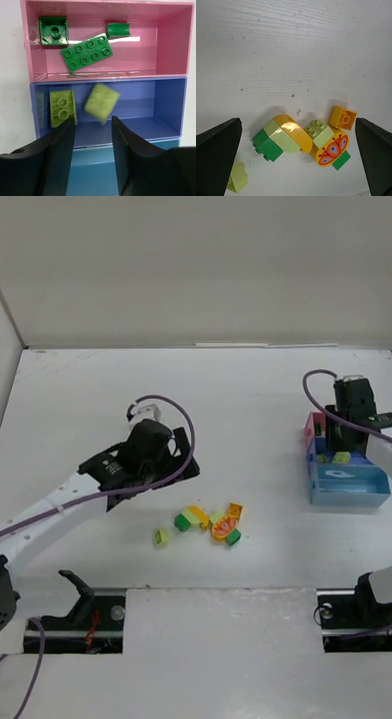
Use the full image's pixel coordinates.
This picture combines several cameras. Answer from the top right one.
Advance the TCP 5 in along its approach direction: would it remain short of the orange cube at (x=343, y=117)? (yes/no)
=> No.
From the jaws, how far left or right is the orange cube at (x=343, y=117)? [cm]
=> 6.6 cm to the right to line up with the orange cube at (x=343, y=117).
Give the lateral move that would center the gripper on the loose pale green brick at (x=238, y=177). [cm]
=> I'd say 7.6 cm to the left.
